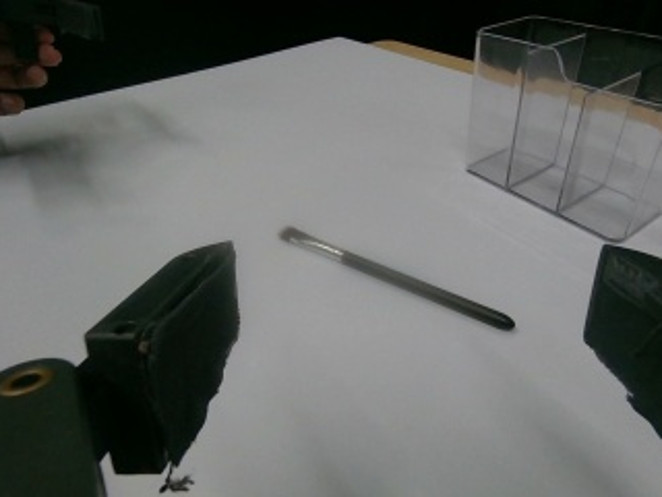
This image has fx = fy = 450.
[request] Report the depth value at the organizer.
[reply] The z-distance from the camera to the organizer is 0.237 metres.
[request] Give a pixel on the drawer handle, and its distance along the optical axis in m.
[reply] I can't tell, because I don't see any drawer handle.
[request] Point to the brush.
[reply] (396, 278)
